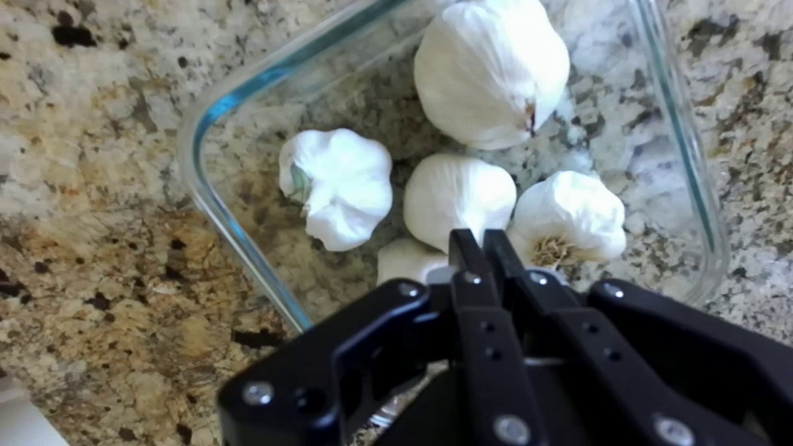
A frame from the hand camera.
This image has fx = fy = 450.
> To pick up the garlic bulb seen at column 461, row 194, how wide is it across in cm?
4.7 cm.
